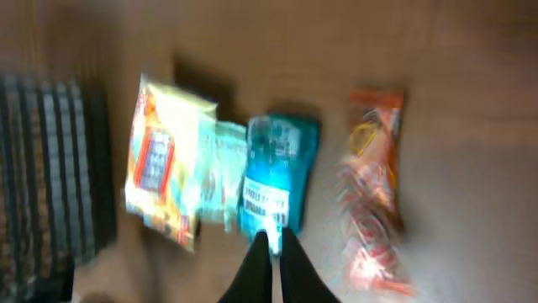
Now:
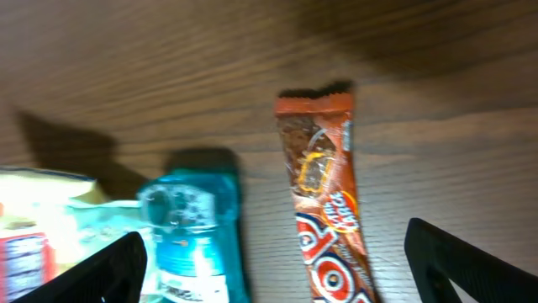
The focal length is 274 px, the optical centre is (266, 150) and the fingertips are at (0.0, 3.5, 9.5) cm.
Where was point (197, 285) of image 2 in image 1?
[268, 193]
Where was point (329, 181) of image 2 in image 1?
[373, 148]
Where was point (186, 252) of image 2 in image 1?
[269, 167]
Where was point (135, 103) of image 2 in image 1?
[259, 59]
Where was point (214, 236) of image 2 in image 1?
[293, 161]
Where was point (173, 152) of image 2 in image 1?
[276, 100]
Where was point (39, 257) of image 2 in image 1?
[167, 149]
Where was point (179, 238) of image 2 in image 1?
[267, 157]
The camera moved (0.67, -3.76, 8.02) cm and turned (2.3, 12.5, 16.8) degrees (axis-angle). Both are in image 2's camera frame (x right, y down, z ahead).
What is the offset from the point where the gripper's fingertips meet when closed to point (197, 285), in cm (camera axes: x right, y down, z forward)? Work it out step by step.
In image 1: (268, 193)
Lens distortion: small
With the camera's turn undone = (268, 193) rotated by (-2.3, -12.5, -16.8) degrees = (222, 211)
Shift in y = 211 − 285 = -74 px
Pixels from centre = 211 − 150 = 61 px
Depth = (focal length × move down − pixels from centre × move ahead) ÷ shift = (274 × (-3.76) − 61 × 8.02) ÷ (-74) = (-1030.24 − 489.22) ÷ (-74) = -1519.46 ÷ (-74) = 20.5 cm
Right of the camera = (x − centre x) × depth ÷ focal length = (197 − 266) × 20.5 ÷ 274 = -5.2 cm
Down from the camera = (y − centre y) × depth ÷ focal length = (285 − 150) × 20.5 ÷ 274 = 10.1 cm
From the fingertips = (right, down, depth) − fingertips = (-5.2, 10.1, 20.5) − (0.0, 3.5, 9.5) = (-5.2, 6.6, 11.0) cm
If I closed now, would that point be between the fingertips? no
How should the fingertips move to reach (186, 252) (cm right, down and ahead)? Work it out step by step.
In image 1: (269, 167)
Lens distortion: small
With the camera's turn undone = (269, 167) rotated by (-2.3, -12.5, -16.8) degrees = (216, 186)
Shift in y = 186 − 252 = -66 px
Pixels from centre = 186 − 150 = 36 px
Depth = (focal length × move down − pixels from centre × move ahead) ÷ shift = (274 × (-3.76) − 36 × 8.02) ÷ (-66) = (-1030.24 − 288.72) ÷ (-66) = -1318.96 ÷ (-66) = 20.0 cm
Right of the camera = (x − centre x) × depth ÷ focal length = (186 − 266) × 20.0 ÷ 274 = -5.8 cm
Down from the camera = (y − centre y) × depth ÷ focal length = (252 − 150) × 20.0 ÷ 274 = 7.4 cm
From the fingertips = (right, down, depth) − fingertips = (-5.8, 7.4, 20.0) − (0.0, 3.5, 9.5) = (-5.8, 3.9, 10.5) cm
If I closed now, would that point be between the fingertips? no
